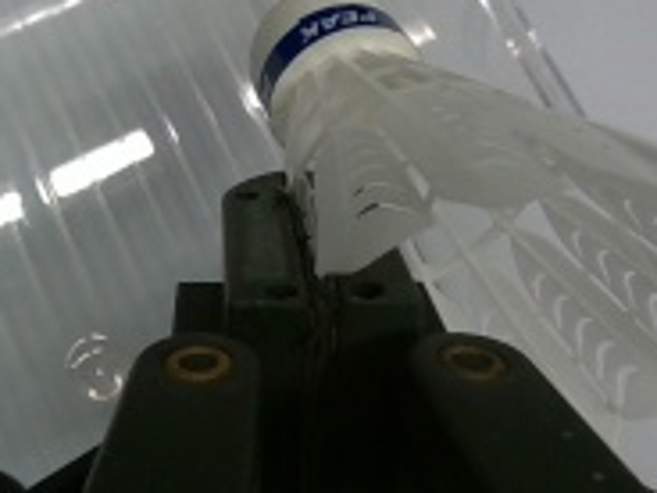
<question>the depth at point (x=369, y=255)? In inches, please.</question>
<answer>It's 4 inches away.</answer>
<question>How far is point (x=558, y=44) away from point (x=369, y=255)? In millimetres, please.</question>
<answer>Looks like 130 millimetres.</answer>
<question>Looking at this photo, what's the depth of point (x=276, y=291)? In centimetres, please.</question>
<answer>Close to 9 centimetres.</answer>
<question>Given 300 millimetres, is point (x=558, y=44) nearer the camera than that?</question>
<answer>yes</answer>
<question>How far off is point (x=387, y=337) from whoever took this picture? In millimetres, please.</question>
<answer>It's 84 millimetres away.</answer>
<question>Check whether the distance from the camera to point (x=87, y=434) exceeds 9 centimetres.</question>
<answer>yes</answer>
